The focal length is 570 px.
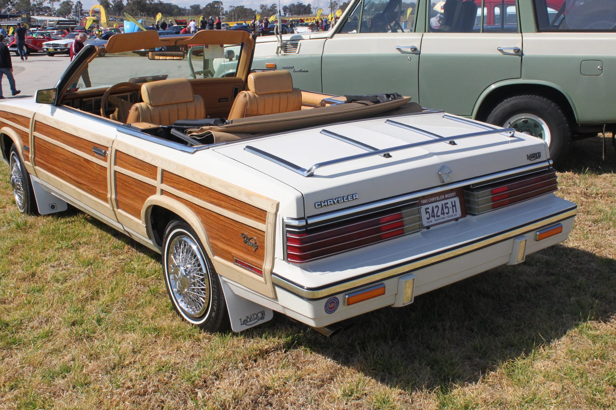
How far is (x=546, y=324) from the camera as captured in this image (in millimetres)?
3334

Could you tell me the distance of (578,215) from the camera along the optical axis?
4941 mm

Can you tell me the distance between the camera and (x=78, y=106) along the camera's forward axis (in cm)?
471

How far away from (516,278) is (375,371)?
151cm

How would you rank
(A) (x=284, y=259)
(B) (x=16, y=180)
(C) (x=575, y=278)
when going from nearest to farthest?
(A) (x=284, y=259) < (C) (x=575, y=278) < (B) (x=16, y=180)

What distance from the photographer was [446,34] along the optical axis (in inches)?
252

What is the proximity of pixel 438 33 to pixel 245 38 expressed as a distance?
2.61 m

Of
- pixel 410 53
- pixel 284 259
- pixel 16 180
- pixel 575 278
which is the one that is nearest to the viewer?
pixel 284 259

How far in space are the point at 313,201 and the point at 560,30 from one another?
4.70 metres

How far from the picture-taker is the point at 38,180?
4903 millimetres

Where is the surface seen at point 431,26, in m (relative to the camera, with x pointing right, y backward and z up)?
(1.43, -6.51, 2.07)

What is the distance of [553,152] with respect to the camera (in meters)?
5.99

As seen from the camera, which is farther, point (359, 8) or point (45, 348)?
point (359, 8)

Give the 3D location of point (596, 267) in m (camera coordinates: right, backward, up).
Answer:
(2.04, -4.03, -0.44)

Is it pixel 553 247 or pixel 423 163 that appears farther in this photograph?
pixel 553 247

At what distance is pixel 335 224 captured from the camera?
263 cm

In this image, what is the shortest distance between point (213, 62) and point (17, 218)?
233 centimetres

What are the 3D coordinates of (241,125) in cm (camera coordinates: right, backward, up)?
(-39, -334, 47)

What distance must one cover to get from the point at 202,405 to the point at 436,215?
1.51 m

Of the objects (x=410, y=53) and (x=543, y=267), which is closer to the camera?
(x=543, y=267)

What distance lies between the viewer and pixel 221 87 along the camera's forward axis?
4.95 m

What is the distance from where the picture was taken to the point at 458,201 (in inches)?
121

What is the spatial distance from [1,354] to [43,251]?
1.49 metres
